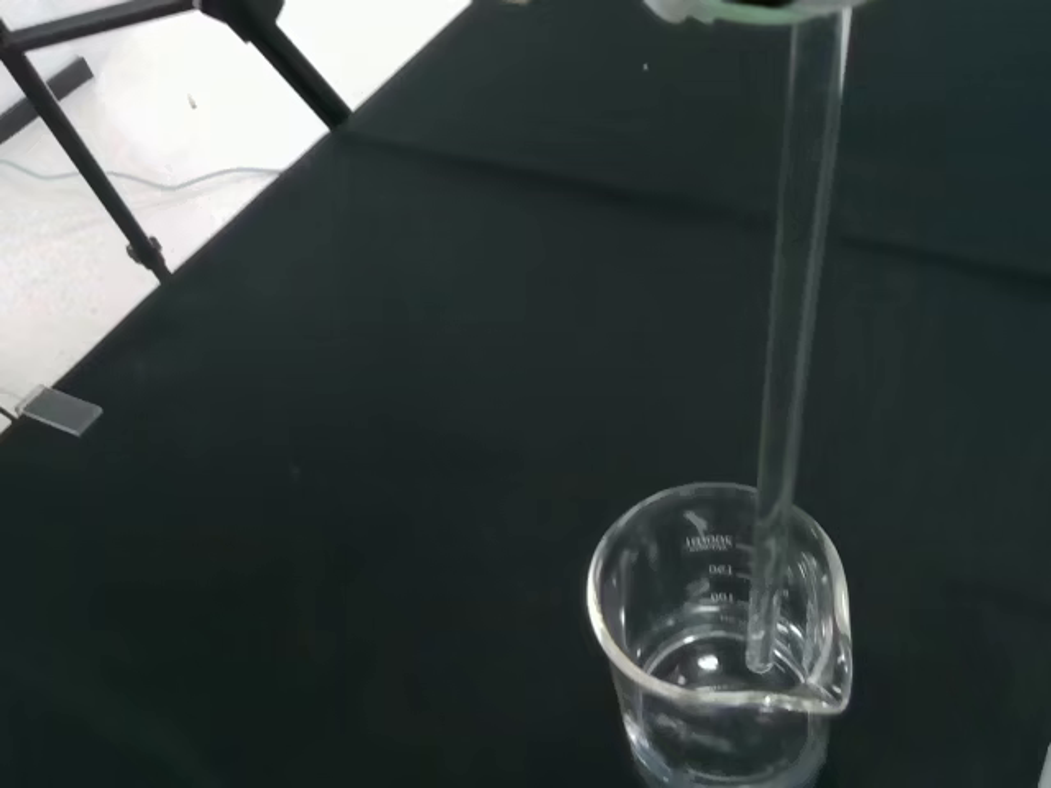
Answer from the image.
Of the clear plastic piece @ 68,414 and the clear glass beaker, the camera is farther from the clear plastic piece.
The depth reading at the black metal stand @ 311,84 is 644 millimeters.
